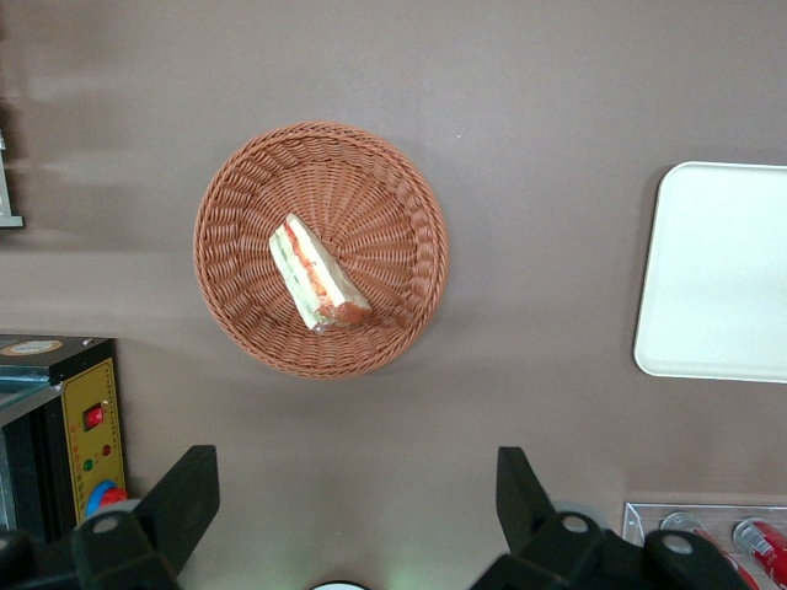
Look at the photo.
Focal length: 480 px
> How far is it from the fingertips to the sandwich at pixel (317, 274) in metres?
about 0.357 meters
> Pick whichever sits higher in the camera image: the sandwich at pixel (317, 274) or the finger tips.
the sandwich at pixel (317, 274)
